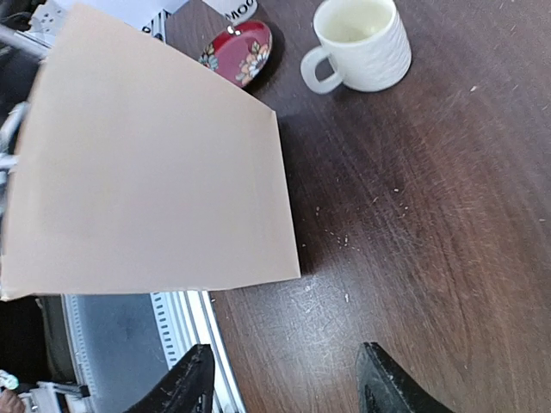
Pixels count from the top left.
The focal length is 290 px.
[request] I need the approach-axis distance from the fingertips to the cup at (377, 45).
[reply] 22.5 centimetres
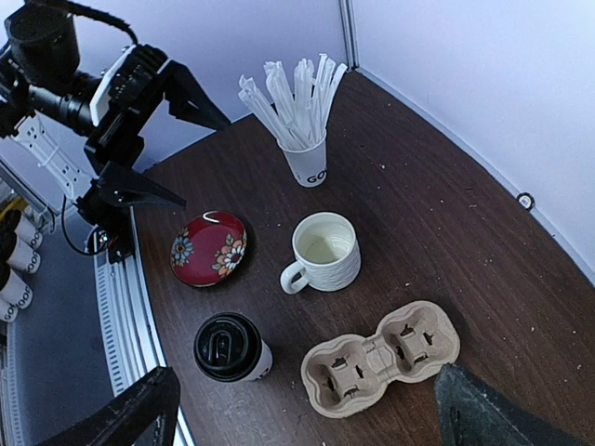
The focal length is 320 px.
[request] I need the approach-axis distance from the fingertips to the white ceramic mug at (331, 271).
[reply] 30.9 centimetres
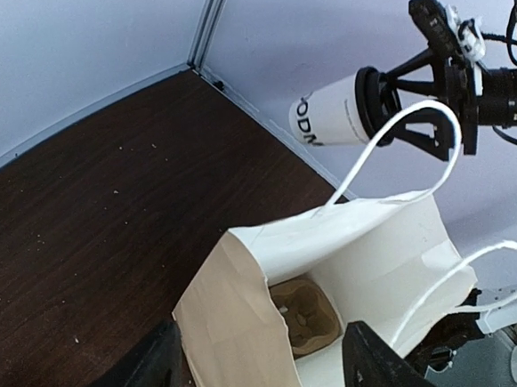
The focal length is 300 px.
[request] I need the approach-axis distance from the fingertips to the bag at (383, 258).
[reply] 16.1 centimetres
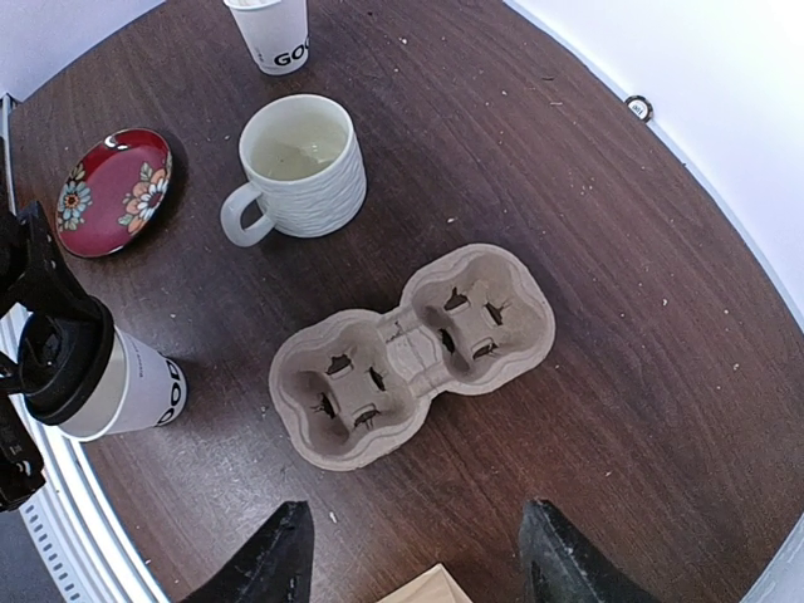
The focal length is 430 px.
[request] I need the approach-axis distance from the fingertips to the white lettered paper cup at (271, 25).
[reply] 36.9 centimetres
